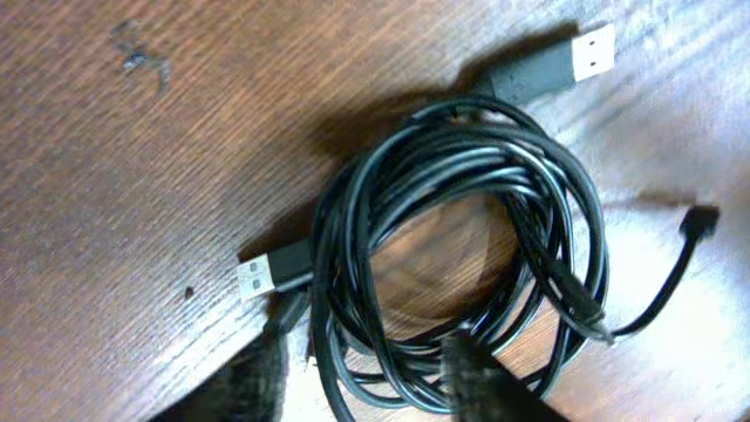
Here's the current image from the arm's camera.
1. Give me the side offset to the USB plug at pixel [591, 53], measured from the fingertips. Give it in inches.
Right: 2.6 inches
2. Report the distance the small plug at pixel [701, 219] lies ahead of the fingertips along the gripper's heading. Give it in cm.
7.2 centimeters
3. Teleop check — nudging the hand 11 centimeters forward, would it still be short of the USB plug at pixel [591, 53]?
No
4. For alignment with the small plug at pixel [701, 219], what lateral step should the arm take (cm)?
Right: 13.9 centimeters
